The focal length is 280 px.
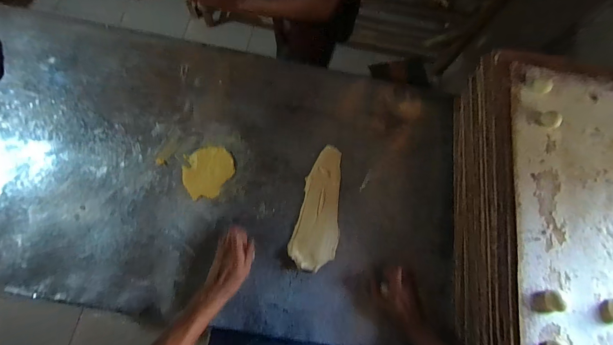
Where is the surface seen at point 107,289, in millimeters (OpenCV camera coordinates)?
(-393, 230, 558)

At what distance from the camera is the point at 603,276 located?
48.6 cm

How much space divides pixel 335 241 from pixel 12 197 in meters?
0.686

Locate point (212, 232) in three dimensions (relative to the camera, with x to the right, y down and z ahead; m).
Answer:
(-0.198, 0.126, 0.599)

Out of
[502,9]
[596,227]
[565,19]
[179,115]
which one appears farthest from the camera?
[502,9]

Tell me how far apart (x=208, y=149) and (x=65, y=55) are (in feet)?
1.403

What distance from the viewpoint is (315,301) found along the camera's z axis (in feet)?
1.915

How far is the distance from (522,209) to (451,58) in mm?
1461

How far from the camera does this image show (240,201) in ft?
2.030

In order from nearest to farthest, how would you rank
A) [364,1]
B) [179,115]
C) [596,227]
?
1. [596,227]
2. [179,115]
3. [364,1]

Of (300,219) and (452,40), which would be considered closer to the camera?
(300,219)

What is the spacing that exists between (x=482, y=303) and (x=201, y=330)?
513 millimetres

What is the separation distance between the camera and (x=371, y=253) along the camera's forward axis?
2.064ft

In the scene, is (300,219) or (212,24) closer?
(300,219)

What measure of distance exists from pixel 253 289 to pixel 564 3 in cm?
151.1

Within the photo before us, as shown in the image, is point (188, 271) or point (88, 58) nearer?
point (188, 271)

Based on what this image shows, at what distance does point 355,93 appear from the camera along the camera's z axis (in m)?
0.746

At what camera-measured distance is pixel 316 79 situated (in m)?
0.742

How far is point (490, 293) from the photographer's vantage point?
0.523 metres

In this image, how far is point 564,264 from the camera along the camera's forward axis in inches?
19.34

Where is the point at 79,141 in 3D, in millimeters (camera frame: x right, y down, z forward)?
(-504, -70, 624)

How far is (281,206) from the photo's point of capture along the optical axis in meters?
0.630

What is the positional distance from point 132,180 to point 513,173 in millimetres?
761
